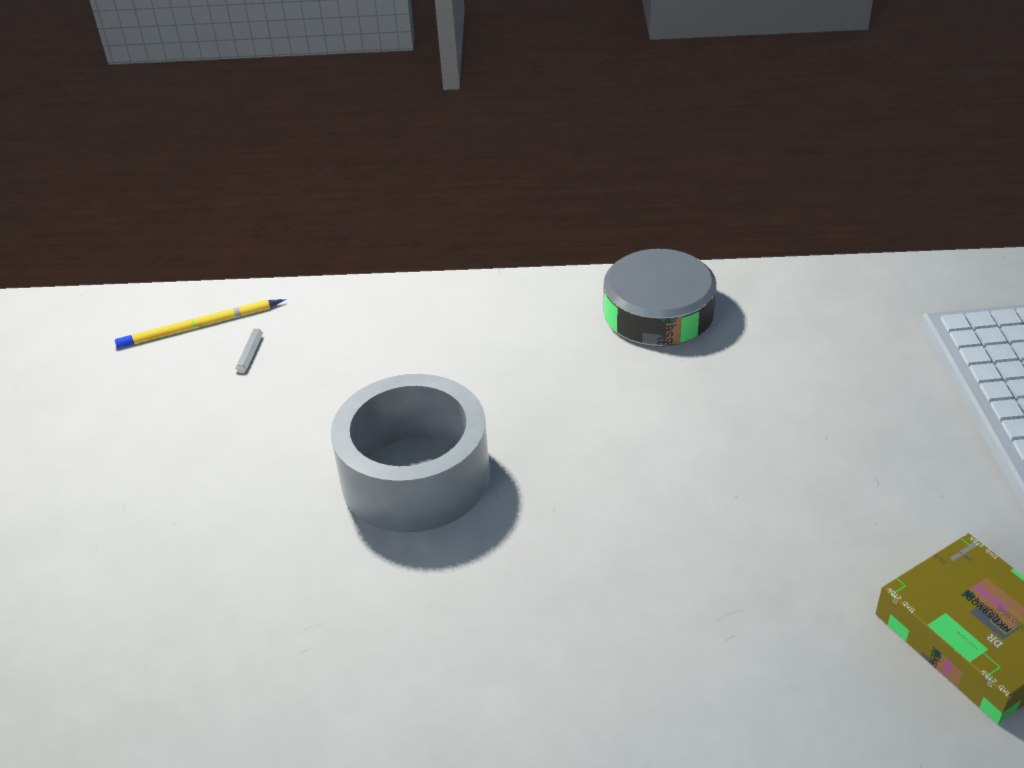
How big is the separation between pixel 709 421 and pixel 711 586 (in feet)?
0.480

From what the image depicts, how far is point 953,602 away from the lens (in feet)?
2.220

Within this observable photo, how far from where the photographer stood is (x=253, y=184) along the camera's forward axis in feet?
8.313

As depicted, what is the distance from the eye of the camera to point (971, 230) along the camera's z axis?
2282 mm

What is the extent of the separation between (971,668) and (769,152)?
201.0cm

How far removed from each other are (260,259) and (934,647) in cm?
185.0

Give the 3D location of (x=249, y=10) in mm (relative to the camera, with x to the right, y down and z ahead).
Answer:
(-634, -902, 2894)

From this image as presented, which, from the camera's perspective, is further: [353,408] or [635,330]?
[635,330]

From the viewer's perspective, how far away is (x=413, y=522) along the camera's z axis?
2.512 ft

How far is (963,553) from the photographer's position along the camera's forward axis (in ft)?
2.306

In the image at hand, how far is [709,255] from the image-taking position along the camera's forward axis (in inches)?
89.10

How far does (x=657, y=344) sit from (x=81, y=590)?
1.423 feet

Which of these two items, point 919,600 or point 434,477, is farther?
point 434,477

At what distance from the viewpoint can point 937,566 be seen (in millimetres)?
697

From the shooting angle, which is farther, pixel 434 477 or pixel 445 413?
pixel 445 413

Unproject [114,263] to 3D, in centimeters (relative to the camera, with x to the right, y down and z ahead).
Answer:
(-77.6, -23.5, 233.9)

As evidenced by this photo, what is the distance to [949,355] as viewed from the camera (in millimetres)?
855
